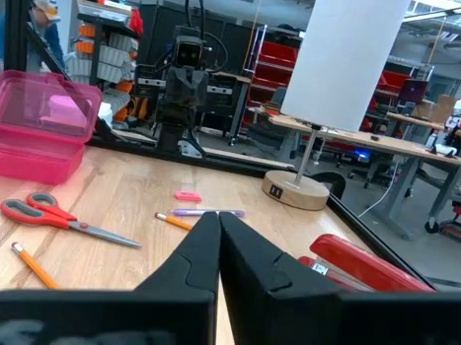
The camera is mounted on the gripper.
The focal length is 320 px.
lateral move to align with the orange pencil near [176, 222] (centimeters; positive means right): -2.3
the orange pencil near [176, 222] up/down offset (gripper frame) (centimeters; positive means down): 18.7
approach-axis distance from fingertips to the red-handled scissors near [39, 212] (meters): 0.274
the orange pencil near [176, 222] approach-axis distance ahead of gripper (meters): 0.324
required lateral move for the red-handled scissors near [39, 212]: left
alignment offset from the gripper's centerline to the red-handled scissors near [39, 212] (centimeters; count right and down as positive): (-20.0, 14.4)
